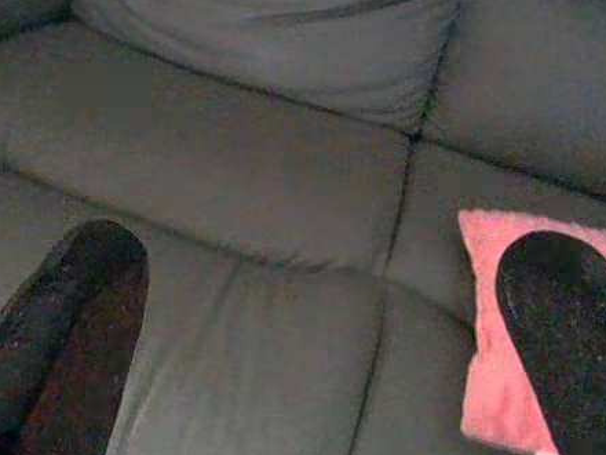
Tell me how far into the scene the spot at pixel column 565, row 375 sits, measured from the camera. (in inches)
3.3 in
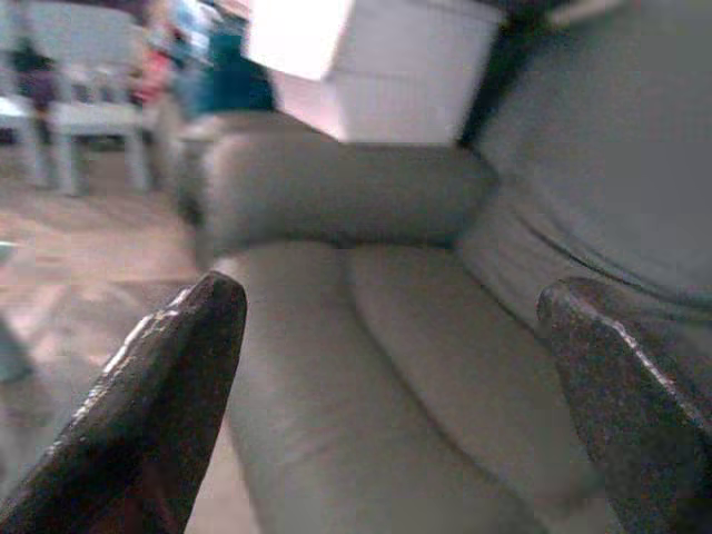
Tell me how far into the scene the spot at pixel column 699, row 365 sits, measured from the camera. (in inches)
2.5 in
